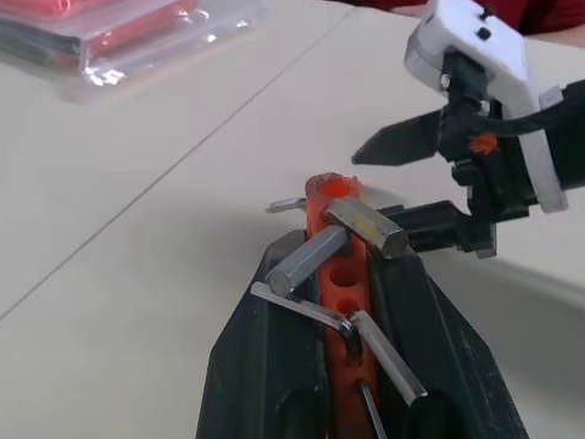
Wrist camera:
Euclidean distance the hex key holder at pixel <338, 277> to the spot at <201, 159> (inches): 10.6
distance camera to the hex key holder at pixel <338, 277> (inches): 3.1
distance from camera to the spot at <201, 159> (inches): 13.2
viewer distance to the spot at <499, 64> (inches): 7.2
